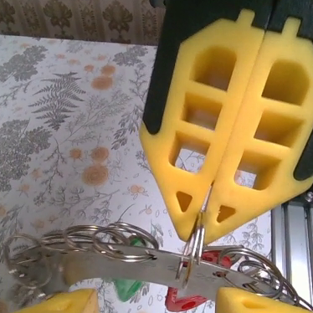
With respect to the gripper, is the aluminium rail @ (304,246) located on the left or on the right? right
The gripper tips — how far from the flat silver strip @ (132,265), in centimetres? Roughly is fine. 2
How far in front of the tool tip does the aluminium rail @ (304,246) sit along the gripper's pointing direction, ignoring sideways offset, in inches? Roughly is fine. 11
